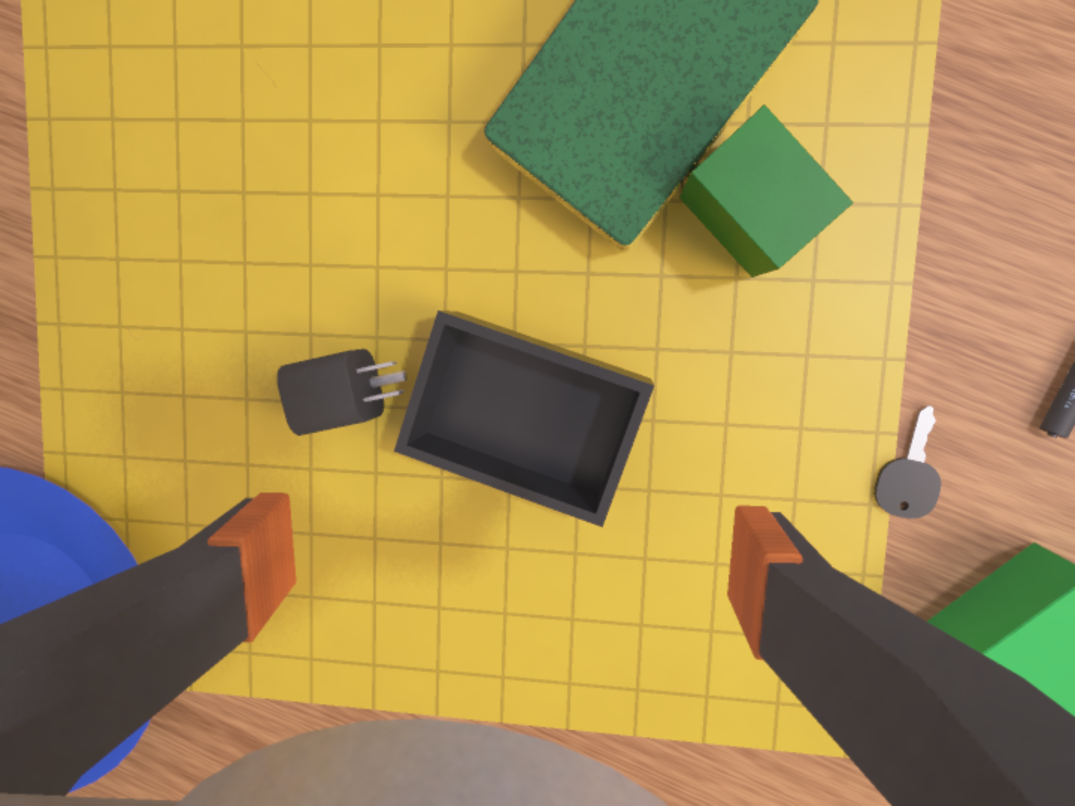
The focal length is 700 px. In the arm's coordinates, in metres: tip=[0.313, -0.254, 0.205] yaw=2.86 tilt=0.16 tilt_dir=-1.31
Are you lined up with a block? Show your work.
Block: at (763, 194)
Going straight down, the gripper lands at: (566, 428)
Offset right in the picture ≈ 0.071 m
Offset up in the picture ≈ 0.094 m
Picture right, in the arm's axes = (cos(yaw), sin(yaw)) = (cos(2.86), sin(2.86)) = (-0.961, 0.278)
Picture up, in the arm's axes = (-sin(yaw), cos(yaw)) = (-0.278, -0.961)
Move = offset right × picture right + offset up × picture up = 0.071 × (-0.961, 0.278) + 0.094 × (-0.278, -0.961) = (-0.094, -0.071) m
Target = tip + move = (0.313, -0.254) + (-0.094, -0.071) = (0.219, -0.325) m
Distance to move = √((-0.094)² + (-0.071)²) = 0.118 m
Lined up (within 0.02 m)? 0.118 ≥ 0.02, so no
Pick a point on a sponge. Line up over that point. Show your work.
Sponge: at (636, 100)
Going straight down, the gripper lands at: (566, 428)
Offset right in the picture ≈ 0.026 m
Offset up in the picture ≈ 0.133 m
Picture right, in the arm's axes = (cos(yaw), sin(yaw)) = (cos(2.86), sin(2.86)) = (-0.961, 0.278)
Picture up, in the arm's axes = (-sin(yaw), cos(yaw)) = (-0.278, -0.961)
Move = offset right × picture right + offset up × picture up = 0.026 × (-0.961, 0.278) + 0.133 × (-0.278, -0.961) = (-0.062, -0.121) m
Target = tip + move = (0.313, -0.254) + (-0.062, -0.121) = (0.251, -0.375) m
Distance to move = √((-0.062)² + (-0.121)²) = 0.136 m
Lined up before the move (within 0.02 m)? 0.136 ≥ 0.02, so no
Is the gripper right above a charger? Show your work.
Charger: at (333, 391)
Going straight down, the gripper lands at: (566, 428)
Offset right in the picture ≈ -0.095 m
Offset up in the picture ≈ 0.017 m
Picture right, in the arm's axes = (cos(yaw), sin(yaw)) = (cos(2.86), sin(2.86)) = (-0.961, 0.278)
Picture up, in the arm's axes = (-sin(yaw), cos(yaw)) = (-0.278, -0.961)
Move = offset right × picture right + offset up × picture up = -0.095 × (-0.961, 0.278) + 0.017 × (-0.278, -0.961) = (0.087, -0.043) m
Target = tip + move = (0.313, -0.254) + (0.087, -0.043) = (0.400, -0.297) m
Distance to move = √(0.087² + (-0.043)²) = 0.097 m
Lined up (within 0.02 m)? 0.097 ≥ 0.02, so no
